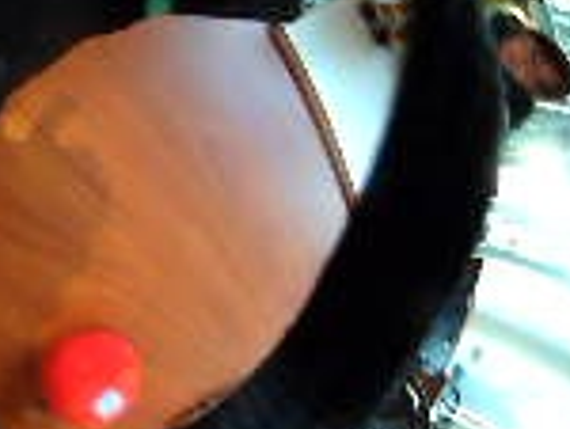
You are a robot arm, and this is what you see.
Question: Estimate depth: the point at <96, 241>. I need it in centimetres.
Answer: 19.3 cm.

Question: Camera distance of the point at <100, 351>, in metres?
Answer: 0.167 m.

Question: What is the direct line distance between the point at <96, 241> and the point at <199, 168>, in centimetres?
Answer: 11.6 cm.

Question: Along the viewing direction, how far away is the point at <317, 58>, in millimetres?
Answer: 368 mm.

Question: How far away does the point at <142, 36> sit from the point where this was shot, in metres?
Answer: 0.216 m.

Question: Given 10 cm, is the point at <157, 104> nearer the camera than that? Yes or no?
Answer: No.

